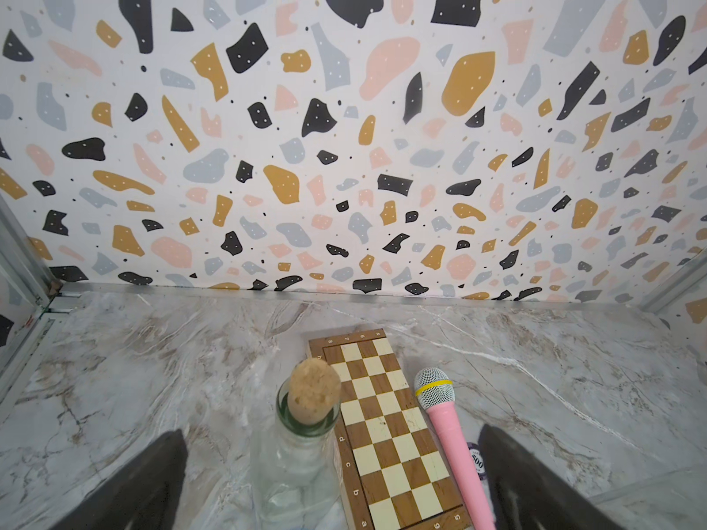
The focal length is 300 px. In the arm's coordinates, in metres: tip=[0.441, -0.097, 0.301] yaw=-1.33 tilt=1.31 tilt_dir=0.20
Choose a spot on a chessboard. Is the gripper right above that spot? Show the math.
Chessboard: pixel (401, 492)
Spot straight below the gripper: below the picture
Error right in the picture: about 0.115 m
Error up in the picture: about 0.054 m
Picture right, in the arm's axes = (cos(yaw), sin(yaw)) = (cos(-1.33), sin(-1.33)) = (0.238, -0.971)
Picture up, in the arm's axes = (-sin(yaw), cos(yaw)) = (0.971, 0.238)
Move = error right * picture right + error up * picture up = 0.115 * (0.238, -0.971) + 0.054 * (0.971, 0.238) = (0.080, -0.099) m
New position = tip + move = (0.441, -0.097) + (0.080, -0.099) = (0.521, -0.196) m
Length of the move = sqrt(0.080^2 + (-0.099)^2) = 0.127 m
Lined up (within 0.02 m)? 0.127 >= 0.02, so no
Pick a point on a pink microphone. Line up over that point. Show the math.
Pink microphone: pixel (434, 387)
Spot straight below the gripper: below the picture
Error right in the picture: about 0.171 m
Error up in the picture: about 0.160 m
Picture right, in the arm's axes = (cos(yaw), sin(yaw)) = (cos(-1.33), sin(-1.33)) = (0.238, -0.971)
Picture up, in the arm's axes = (-sin(yaw), cos(yaw)) = (0.971, 0.238)
Move = error right * picture right + error up * picture up = 0.171 * (0.238, -0.971) + 0.160 * (0.971, 0.238) = (0.196, -0.128) m
New position = tip + move = (0.441, -0.097) + (0.196, -0.128) = (0.637, -0.225) m
Length of the move = sqrt(0.196^2 + (-0.128)^2) = 0.234 m
Already lined up (within 0.02 m)? 0.234 >= 0.02, so no
